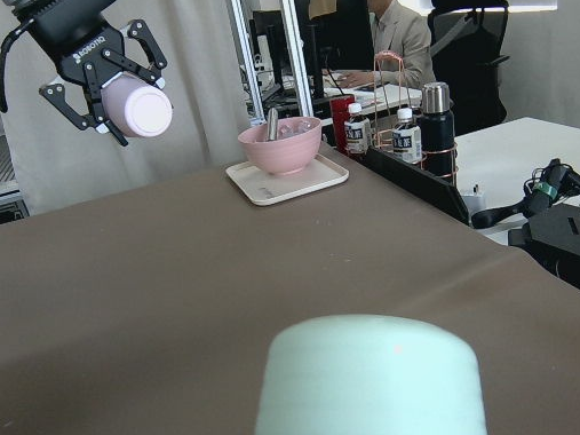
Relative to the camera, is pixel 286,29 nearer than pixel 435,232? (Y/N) N
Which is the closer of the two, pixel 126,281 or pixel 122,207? pixel 126,281
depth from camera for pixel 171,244 39.2 in
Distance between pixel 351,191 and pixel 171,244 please 14.4 in
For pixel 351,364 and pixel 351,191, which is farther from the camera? pixel 351,191
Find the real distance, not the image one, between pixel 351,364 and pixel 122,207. 47.1 in
